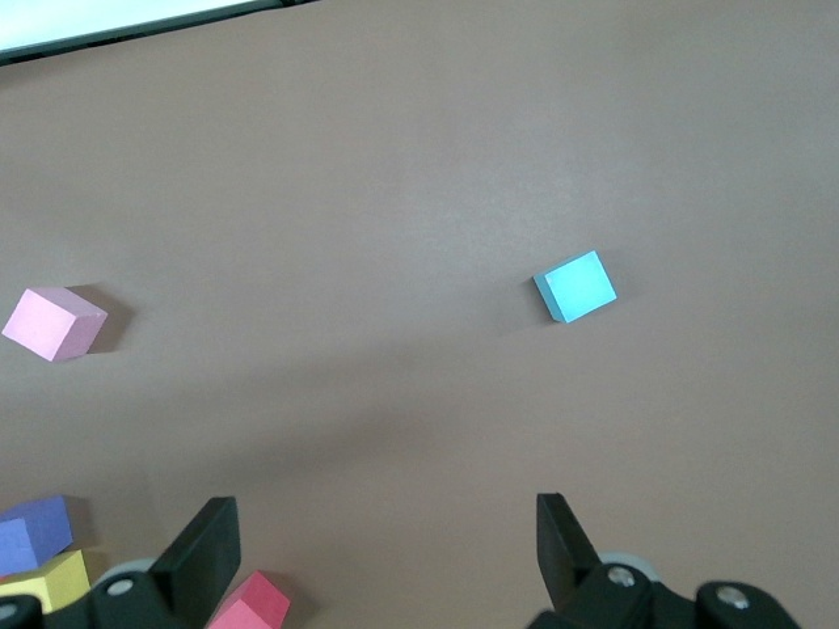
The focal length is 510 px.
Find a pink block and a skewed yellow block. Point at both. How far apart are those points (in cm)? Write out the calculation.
Pink block: at (54, 321), depth ~ 55.3 cm
Skewed yellow block: at (59, 582), depth ~ 59.4 cm
Difference in the image plane ~ 31.0 cm
Depth difference = 59.4 - 55.3 = 4.1 cm
Total distance = sqrt(difference in the image plane**2 + depth difference**2) = sqrt(31.0**2 + 4.1**2) = 31.3 cm
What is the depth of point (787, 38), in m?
0.582
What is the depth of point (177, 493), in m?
0.626
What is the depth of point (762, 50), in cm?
58.3
